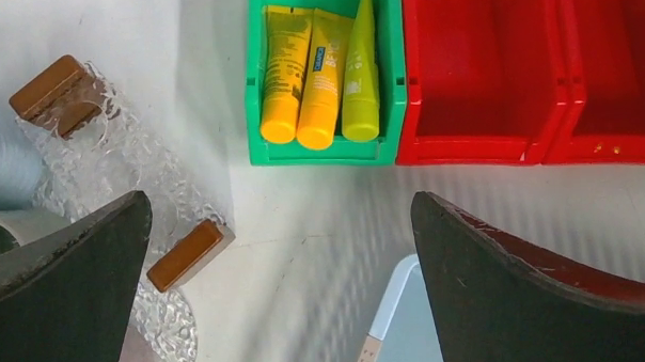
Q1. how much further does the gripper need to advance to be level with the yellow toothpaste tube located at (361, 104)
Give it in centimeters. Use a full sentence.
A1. The approach-axis offset between the TCP and the yellow toothpaste tube located at (361, 104) is 17.1 cm.

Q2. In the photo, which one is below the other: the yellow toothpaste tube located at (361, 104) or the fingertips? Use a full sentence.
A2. The fingertips appear below the yellow toothpaste tube located at (361, 104) in the photo.

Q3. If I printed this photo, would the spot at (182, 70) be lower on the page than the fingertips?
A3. No.

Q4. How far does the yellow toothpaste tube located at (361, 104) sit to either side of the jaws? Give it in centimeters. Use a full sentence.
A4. To line the gripper up with the yellow toothpaste tube located at (361, 104), it needs to move 6.2 cm right.

